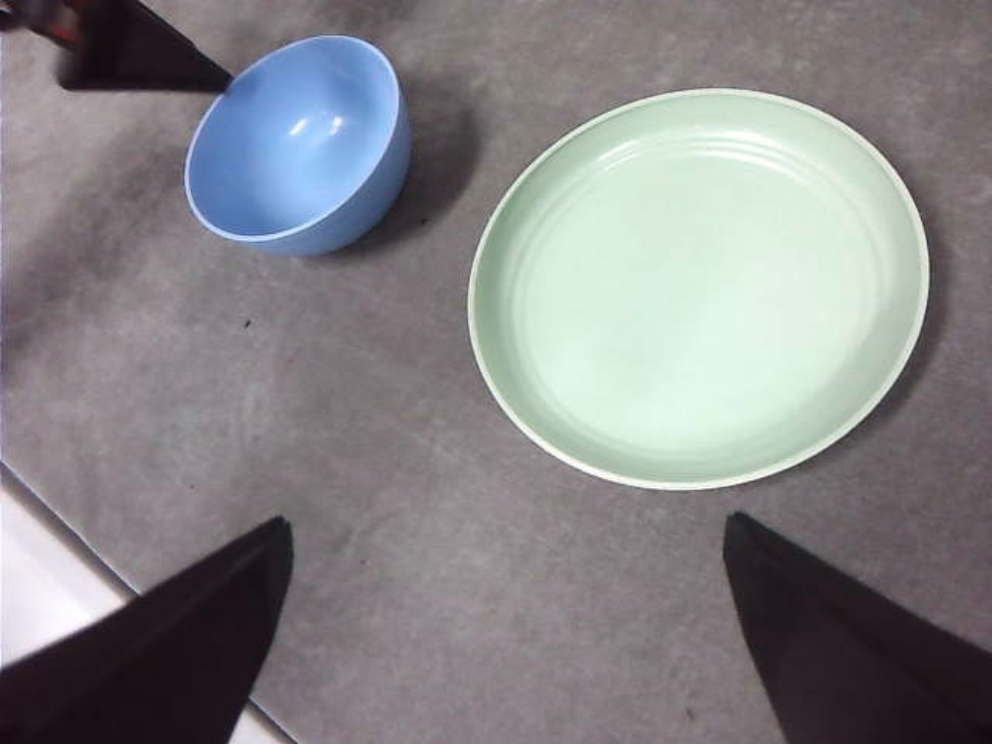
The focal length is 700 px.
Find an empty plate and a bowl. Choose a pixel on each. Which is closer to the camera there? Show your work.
Empty plate: pixel (698, 285), depth ≈ 33.4 cm
Bowl: pixel (303, 148), depth ≈ 43.4 cm
Compare the depths: 33.4 < 43.4
Answer: empty plate
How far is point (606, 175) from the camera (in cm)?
36.5
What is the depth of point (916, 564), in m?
0.269
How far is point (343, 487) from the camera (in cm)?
35.5
